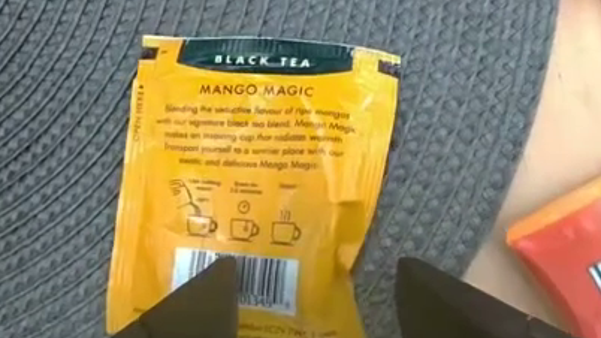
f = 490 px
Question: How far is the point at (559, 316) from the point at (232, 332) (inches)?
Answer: about 2.9 inches

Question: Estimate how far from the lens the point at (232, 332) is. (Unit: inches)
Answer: about 3.5 inches

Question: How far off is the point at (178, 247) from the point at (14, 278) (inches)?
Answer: about 1.8 inches

